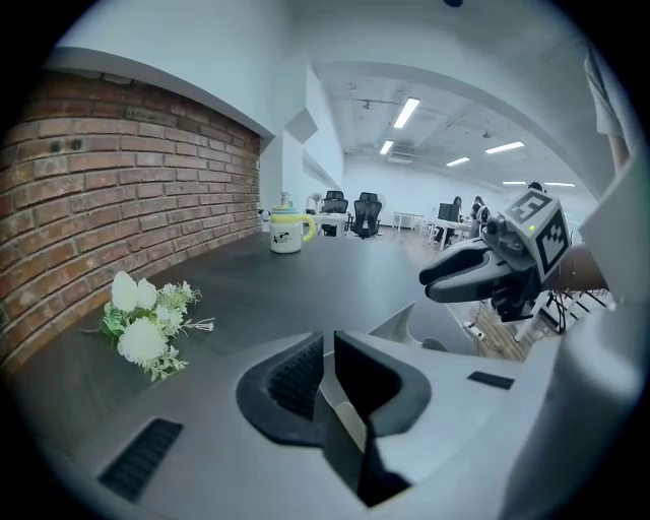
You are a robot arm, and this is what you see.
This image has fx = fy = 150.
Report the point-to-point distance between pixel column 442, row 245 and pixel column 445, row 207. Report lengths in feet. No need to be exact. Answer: 3 feet
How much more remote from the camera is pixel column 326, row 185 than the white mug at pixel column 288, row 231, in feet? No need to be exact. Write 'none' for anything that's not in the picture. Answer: 10 feet
